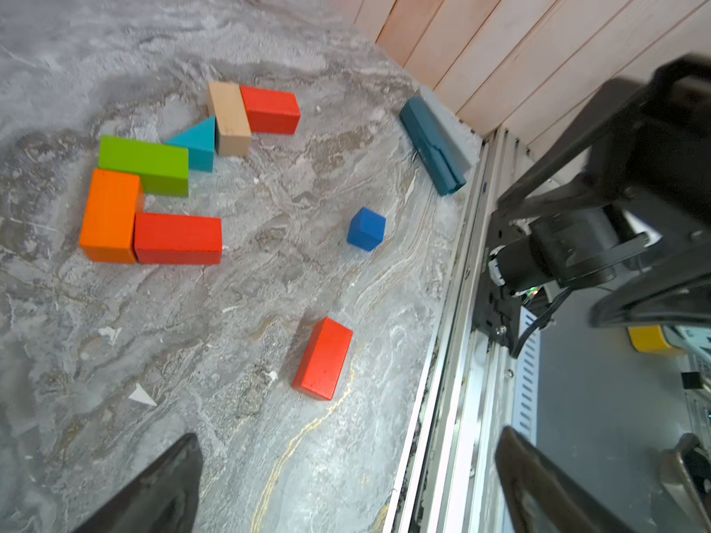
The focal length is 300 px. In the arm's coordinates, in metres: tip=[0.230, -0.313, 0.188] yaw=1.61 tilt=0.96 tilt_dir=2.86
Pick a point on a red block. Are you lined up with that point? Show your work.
Red block: at (173, 239)
Going straight down, the gripper lands at: (261, 426)
Offset right in the picture ≈ -0.084 m
Offset up in the picture ≈ 0.122 m
Picture right, in the arm's axes = (cos(yaw), sin(yaw)) = (cos(1.61), sin(1.61)) = (-0.039, 0.999)
Picture up, in the arm's axes = (-sin(yaw), cos(yaw)) = (-0.999, -0.039)
Move = offset right × picture right + offset up × picture up = -0.084 × (-0.039, 0.999) + 0.122 × (-0.999, -0.039) = (-0.119, -0.089) m
Goal = tip + move = (0.230, -0.313) + (-0.119, -0.089) = (0.111, -0.402) m
Length of the move = √((-0.119)² + (-0.089)²) = 0.149 m
Lined up (within 0.02 m)? 0.149 ≥ 0.02, so no
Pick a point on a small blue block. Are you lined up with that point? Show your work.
Small blue block: at (366, 234)
Going straight down, the gripper lands at: (261, 426)
Offset right in the picture ≈ 0.085 m
Offset up in the picture ≈ 0.170 m
Picture right, in the arm's axes = (cos(yaw), sin(yaw)) = (cos(1.61), sin(1.61)) = (-0.039, 0.999)
Picture up, in the arm's axes = (-sin(yaw), cos(yaw)) = (-0.999, -0.039)
Move = offset right × picture right + offset up × picture up = 0.085 × (-0.039, 0.999) + 0.170 × (-0.999, -0.039) = (-0.173, 0.078) m
Goal = tip + move = (0.230, -0.313) + (-0.173, 0.078) = (0.057, -0.235) m
Length of the move = √((-0.173)² + 0.078²) = 0.190 m
Lined up (within 0.02 m)? 0.190 ≥ 0.02, so no
